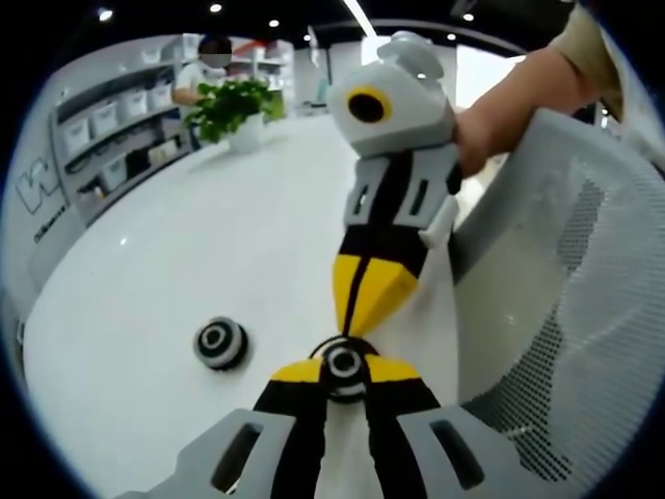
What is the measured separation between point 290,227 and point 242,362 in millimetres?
175

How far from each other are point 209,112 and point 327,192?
591 mm

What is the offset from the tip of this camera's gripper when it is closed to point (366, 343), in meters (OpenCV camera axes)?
(0.014, 0.000, 0.022)

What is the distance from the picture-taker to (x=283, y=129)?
100.2cm

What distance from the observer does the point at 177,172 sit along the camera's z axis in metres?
0.655

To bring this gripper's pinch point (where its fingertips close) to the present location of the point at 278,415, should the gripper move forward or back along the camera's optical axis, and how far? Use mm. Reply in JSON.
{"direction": "back", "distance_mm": 58}

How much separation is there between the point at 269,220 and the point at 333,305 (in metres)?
0.166

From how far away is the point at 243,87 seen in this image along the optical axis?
1.688ft

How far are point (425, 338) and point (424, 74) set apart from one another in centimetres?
18.5

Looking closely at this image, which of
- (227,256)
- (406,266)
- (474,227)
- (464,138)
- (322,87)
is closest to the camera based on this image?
(406,266)

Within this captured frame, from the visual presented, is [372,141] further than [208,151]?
No

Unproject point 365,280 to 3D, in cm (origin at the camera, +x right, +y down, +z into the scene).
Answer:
(1.3, 1.4, 12.0)

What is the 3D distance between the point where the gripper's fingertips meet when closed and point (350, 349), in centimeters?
1.2

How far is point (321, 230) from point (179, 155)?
2.519 metres

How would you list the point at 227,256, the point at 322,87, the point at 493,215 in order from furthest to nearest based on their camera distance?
the point at 322,87, the point at 227,256, the point at 493,215

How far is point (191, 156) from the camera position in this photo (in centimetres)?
87.7

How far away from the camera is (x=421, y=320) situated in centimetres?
16.2

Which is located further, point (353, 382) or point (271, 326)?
point (271, 326)

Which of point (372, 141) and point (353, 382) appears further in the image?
point (372, 141)

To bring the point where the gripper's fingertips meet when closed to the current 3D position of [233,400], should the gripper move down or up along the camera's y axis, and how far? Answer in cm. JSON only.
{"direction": "down", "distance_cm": 4.4}

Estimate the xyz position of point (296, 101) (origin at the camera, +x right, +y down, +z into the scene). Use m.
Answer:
(-0.972, -3.400, 3.951)

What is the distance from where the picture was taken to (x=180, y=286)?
20.0 cm

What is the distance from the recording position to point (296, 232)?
261 mm

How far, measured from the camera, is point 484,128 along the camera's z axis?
0.469ft

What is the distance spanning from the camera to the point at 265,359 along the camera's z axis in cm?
14.3

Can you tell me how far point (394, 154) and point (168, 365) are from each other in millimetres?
253

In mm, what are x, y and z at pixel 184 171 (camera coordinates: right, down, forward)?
(-591, -319, 637)
